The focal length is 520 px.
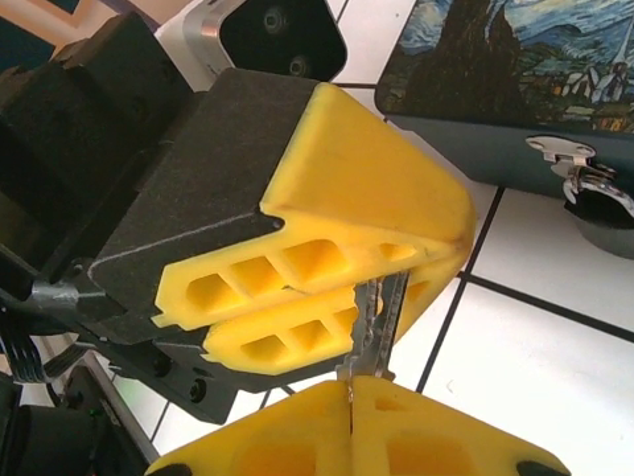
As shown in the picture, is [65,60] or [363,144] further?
[65,60]

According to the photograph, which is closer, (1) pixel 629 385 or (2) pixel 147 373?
(2) pixel 147 373

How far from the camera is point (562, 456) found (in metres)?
0.198

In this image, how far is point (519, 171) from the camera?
8.37 inches

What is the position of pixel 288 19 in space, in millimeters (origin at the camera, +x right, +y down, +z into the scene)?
(-9, -69, 162)

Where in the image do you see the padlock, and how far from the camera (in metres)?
[613, 222], 0.181 metres

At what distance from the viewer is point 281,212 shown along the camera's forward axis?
0.283 feet

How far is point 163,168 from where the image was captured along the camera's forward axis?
10.7 cm

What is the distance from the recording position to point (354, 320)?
0.352 ft

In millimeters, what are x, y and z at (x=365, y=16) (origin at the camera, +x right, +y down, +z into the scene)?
(36, -166, 383)

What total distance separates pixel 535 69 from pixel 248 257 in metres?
0.127

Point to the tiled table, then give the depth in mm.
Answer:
(550, 355), 213 mm

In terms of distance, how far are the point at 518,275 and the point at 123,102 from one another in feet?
0.597

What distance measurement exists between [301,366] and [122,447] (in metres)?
0.348

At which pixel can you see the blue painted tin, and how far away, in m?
(617, 11), 0.153 m

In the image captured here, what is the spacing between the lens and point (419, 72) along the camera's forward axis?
20.7cm

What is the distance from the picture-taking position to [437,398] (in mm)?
243

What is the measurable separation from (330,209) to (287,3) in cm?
9.9

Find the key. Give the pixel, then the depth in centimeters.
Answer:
[362, 335], 10.4 centimeters

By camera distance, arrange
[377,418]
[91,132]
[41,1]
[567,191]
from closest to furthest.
[377,418]
[91,132]
[567,191]
[41,1]

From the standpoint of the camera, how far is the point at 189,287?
10.2 cm
